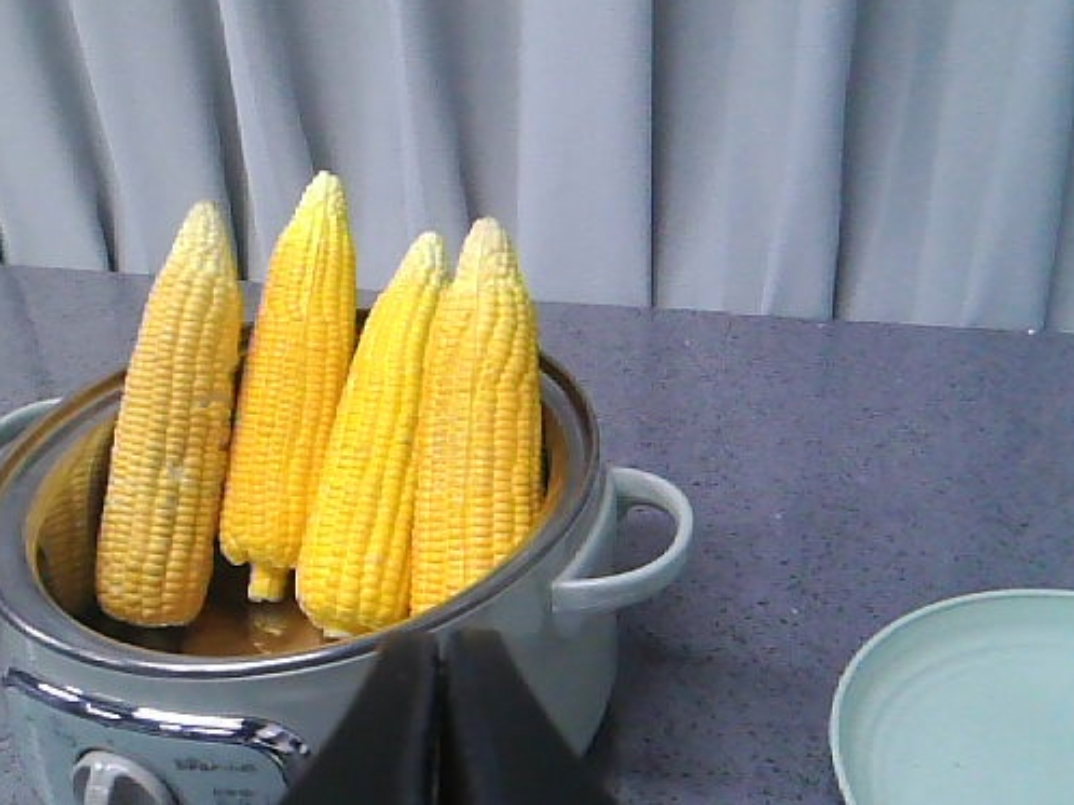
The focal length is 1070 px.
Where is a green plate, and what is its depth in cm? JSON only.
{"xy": [982, 715], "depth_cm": 43.8}
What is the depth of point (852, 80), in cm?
66.2
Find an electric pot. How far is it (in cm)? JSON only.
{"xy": [162, 741], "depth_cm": 32.8}
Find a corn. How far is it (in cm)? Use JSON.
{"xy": [162, 503], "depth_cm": 44.3}
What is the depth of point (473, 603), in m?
0.334
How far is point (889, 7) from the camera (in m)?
0.640
